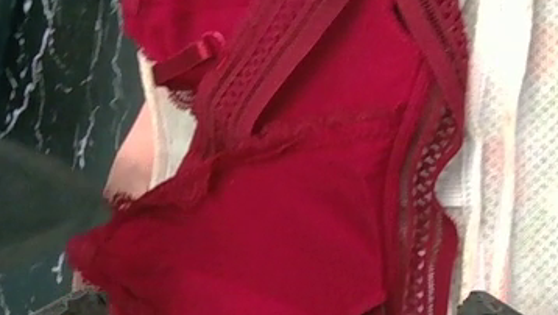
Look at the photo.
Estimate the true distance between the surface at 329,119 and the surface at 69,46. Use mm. around 217 millimetres
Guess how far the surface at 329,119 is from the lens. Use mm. around 239 millimetres
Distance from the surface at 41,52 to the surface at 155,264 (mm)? around 198 millimetres
